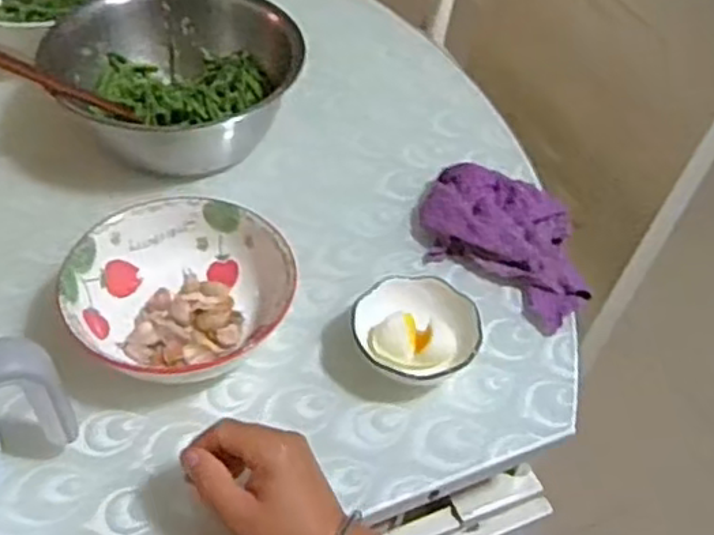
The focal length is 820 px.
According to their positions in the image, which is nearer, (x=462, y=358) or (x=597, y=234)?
(x=462, y=358)

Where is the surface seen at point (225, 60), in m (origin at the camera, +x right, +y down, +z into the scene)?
(-0.141, -0.221, 0.884)

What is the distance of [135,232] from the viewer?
68.5 cm

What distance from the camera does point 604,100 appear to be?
0.93 m

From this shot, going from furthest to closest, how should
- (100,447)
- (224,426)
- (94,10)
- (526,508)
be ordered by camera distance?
(94,10) → (526,508) → (100,447) → (224,426)

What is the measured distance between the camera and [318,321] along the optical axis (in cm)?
68.8

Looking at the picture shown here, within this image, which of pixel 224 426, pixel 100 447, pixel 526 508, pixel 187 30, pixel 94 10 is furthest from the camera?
pixel 187 30

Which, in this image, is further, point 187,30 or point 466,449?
point 187,30

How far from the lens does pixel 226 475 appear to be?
1.677 ft

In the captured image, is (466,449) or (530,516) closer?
(466,449)

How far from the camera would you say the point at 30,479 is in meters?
0.58

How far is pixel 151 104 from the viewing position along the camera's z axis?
31.82 inches

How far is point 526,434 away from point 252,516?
22.9 cm

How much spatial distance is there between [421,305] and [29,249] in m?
0.37

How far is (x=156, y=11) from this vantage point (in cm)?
85.7

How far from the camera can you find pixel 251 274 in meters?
0.69

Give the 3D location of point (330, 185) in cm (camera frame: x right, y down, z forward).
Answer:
(-2.7, -8.1, 82.1)

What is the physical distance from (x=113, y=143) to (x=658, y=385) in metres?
0.94

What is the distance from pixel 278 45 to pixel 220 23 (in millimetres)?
64

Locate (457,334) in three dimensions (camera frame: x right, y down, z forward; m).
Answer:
(0.079, 0.053, 0.640)

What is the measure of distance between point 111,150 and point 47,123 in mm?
75

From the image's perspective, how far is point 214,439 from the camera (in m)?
0.52

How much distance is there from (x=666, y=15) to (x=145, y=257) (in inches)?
22.21
